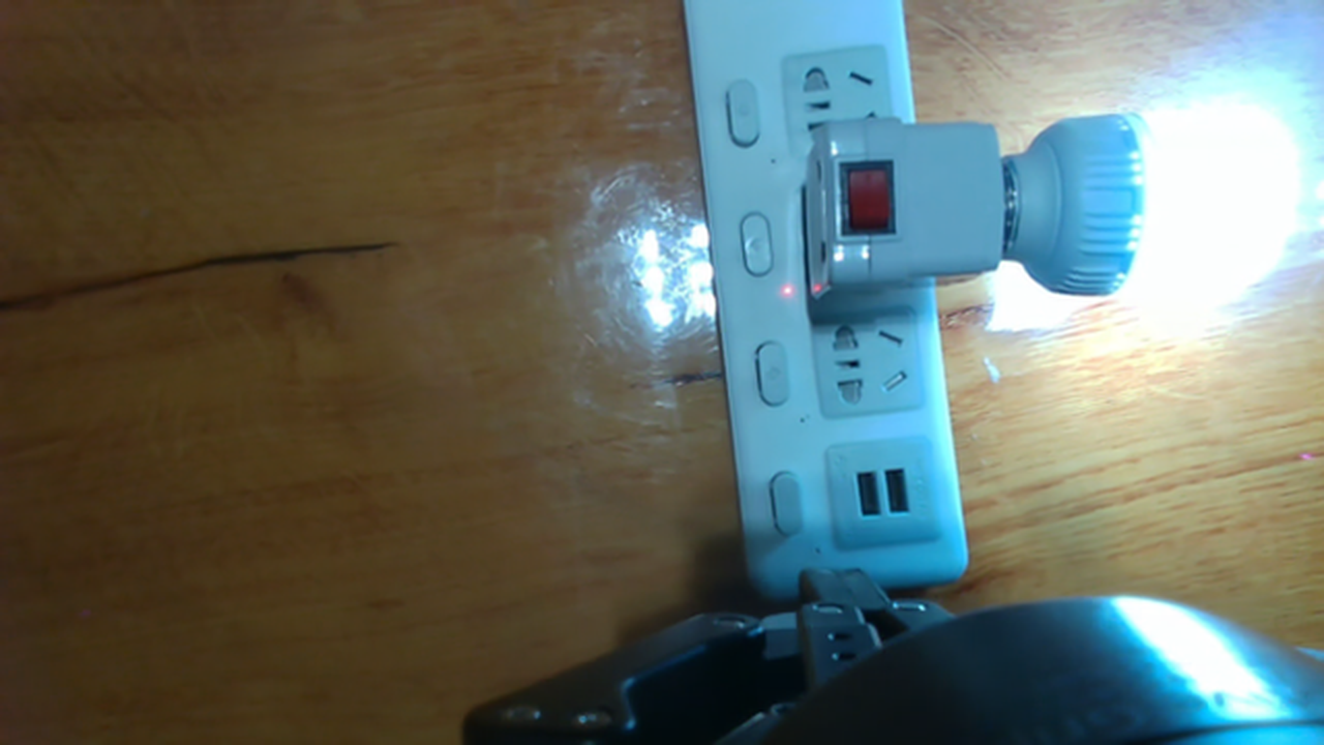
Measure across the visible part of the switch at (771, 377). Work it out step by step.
Physical size ≈ 2.0 cm
Opposite edges: (771, 342), (771, 404)
Size in the image = 404 - 342 = 62 px
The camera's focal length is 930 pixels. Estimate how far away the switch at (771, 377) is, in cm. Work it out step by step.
Depth = focal length × physical size / size in the image = 930 × 2.0 / 62 = 30.0 cm
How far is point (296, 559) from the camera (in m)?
0.34
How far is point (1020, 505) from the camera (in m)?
0.33
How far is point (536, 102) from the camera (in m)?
0.34
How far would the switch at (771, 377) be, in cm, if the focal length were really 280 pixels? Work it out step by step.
Depth = focal length × physical size / size in the image = 280 × 2.0 / 62 = 9.0 cm
